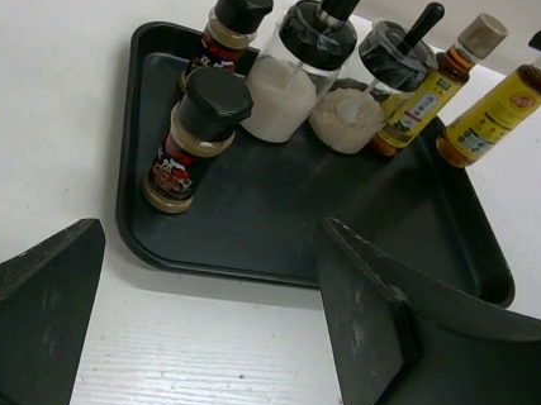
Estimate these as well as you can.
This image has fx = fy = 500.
how far away is the spot at (x=399, y=161) from the camera in this shot
A. 508 millimetres
B. 115 millimetres
C. 55 millimetres
D. 242 millimetres
-> A. 508 millimetres
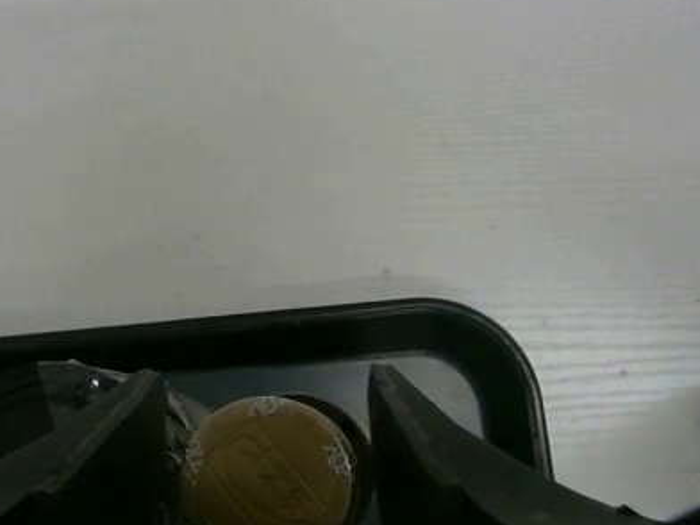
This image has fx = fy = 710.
how far away is the spot at (x=263, y=79) from the camera in this shot
A. 296 millimetres
B. 182 millimetres
-> A. 296 millimetres
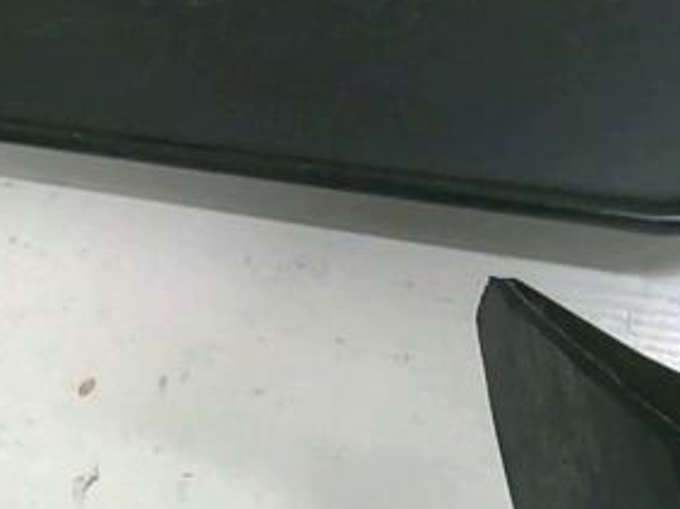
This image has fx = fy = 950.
how far away is the spot at (x=443, y=363) from the camera in this shot
A. 388 millimetres
B. 166 millimetres
C. 108 millimetres
D. 254 millimetres
-> D. 254 millimetres
